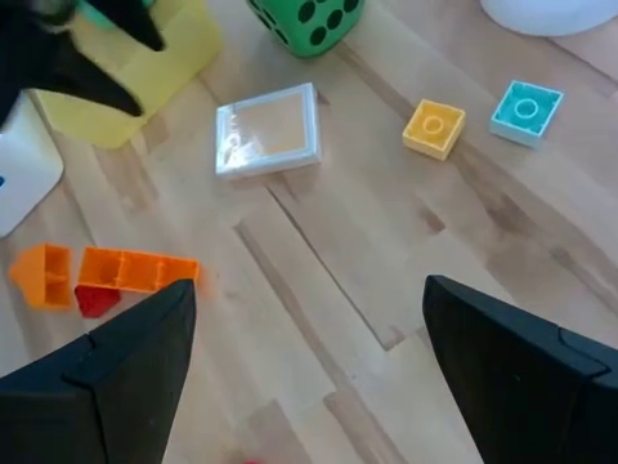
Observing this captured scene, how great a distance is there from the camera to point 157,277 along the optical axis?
1.106ft

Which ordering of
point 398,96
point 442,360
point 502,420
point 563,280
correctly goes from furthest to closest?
point 398,96 > point 563,280 > point 442,360 > point 502,420

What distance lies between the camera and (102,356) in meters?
0.06

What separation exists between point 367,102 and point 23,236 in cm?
39.8

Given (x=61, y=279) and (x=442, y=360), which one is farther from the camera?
(x=61, y=279)

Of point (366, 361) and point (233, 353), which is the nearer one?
point (366, 361)

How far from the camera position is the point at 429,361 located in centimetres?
28.6

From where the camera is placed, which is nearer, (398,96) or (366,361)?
(366,361)

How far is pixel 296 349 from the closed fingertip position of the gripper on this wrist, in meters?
0.22

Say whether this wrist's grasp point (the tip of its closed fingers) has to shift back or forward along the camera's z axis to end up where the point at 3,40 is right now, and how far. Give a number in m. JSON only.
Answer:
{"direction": "forward", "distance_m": 0.065}

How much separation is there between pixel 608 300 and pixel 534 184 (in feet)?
0.27

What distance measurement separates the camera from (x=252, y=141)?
13.87 inches

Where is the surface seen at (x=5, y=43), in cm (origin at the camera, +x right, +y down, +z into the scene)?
(-13.5, -8.4, 17.6)

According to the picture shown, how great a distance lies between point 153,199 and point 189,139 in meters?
0.07

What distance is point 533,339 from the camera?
0.07 m

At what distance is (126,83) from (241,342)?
254 millimetres

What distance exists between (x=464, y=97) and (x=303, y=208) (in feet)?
0.48

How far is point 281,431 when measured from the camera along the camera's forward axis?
305 millimetres

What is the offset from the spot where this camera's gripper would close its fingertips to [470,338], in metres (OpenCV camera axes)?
(0.030, 0.004, -0.022)

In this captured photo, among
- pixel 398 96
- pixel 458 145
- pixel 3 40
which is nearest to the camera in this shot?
pixel 3 40

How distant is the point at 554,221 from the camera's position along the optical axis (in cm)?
28.2

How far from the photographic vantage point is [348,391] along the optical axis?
297 mm

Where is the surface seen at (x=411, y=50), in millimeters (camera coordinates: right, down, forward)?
(82, -147, 345)

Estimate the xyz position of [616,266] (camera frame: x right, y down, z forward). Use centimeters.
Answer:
(18.5, 2.1, 26.6)

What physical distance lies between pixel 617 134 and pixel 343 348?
229mm

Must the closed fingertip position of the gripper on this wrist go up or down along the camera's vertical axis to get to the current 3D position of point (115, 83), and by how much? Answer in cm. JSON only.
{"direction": "up", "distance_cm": 10.8}

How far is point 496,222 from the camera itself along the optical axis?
0.962 ft
